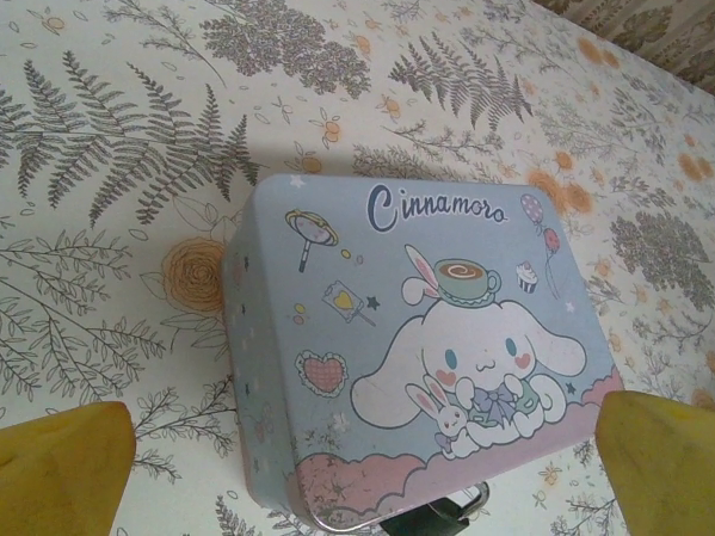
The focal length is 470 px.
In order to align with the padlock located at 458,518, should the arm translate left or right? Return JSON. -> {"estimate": "right"}
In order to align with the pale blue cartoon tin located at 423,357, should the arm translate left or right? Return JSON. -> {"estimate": "right"}
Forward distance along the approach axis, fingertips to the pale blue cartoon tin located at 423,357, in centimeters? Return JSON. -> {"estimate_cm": 7.6}
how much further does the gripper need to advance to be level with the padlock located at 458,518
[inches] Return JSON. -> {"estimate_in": 2.7}
